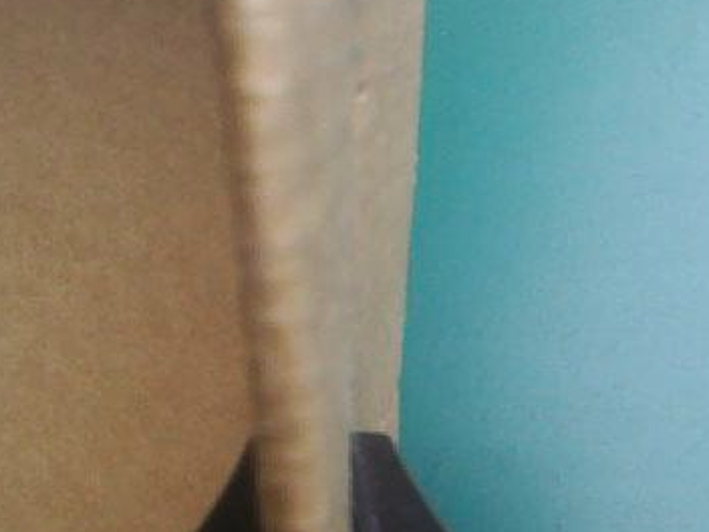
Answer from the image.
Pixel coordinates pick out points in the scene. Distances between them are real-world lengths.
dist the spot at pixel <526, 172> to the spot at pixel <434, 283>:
6 centimetres
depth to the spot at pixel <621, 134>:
40 centimetres
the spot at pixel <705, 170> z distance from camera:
39 centimetres
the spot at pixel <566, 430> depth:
37 centimetres
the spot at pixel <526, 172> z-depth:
41 centimetres
